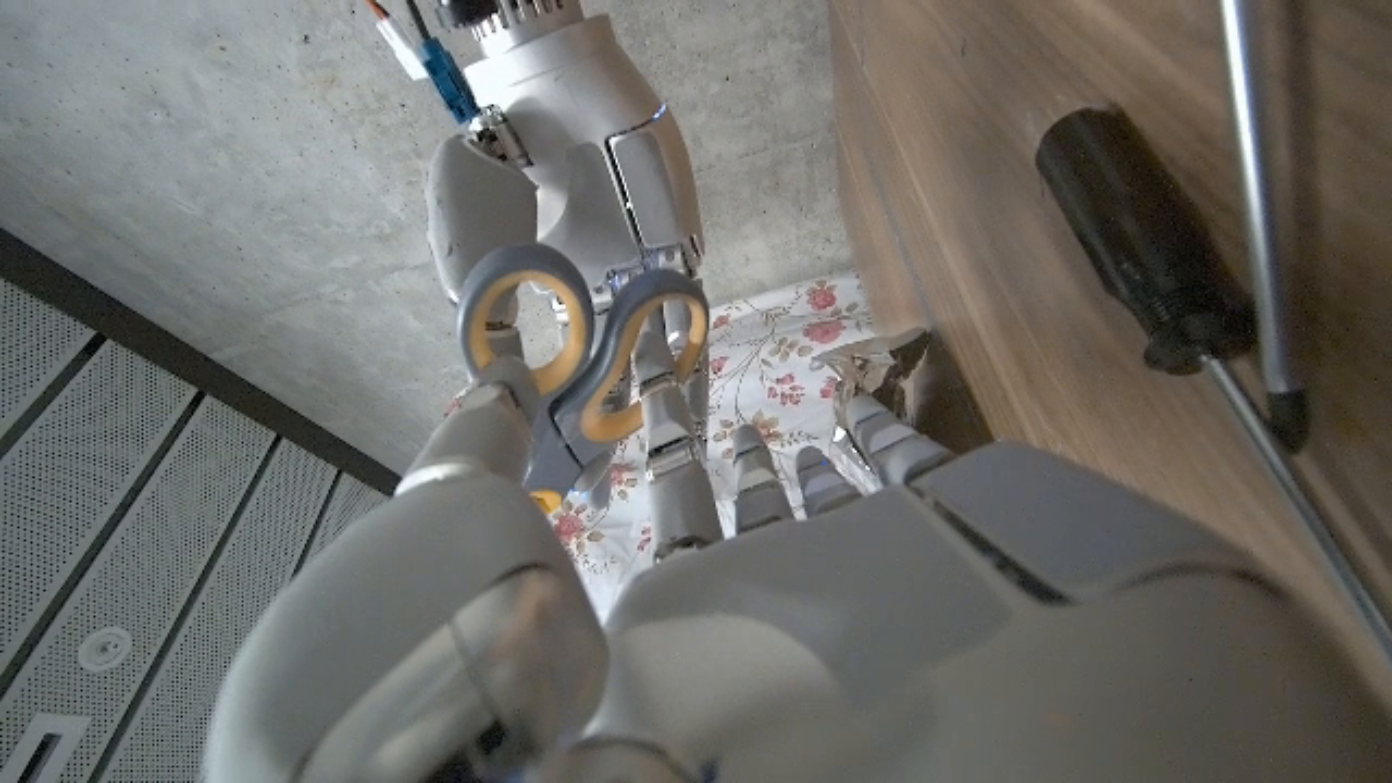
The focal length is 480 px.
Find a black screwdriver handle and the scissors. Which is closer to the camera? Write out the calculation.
Black screwdriver handle: at (1127, 209), depth: about 14.4 cm
Scissors: at (577, 431), depth: about 19.5 cm
Comparison: 14.4 < 19.5
Closer to the camera: black screwdriver handle
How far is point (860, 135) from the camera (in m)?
0.589
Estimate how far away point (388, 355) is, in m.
1.219
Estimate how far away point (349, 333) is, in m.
1.162
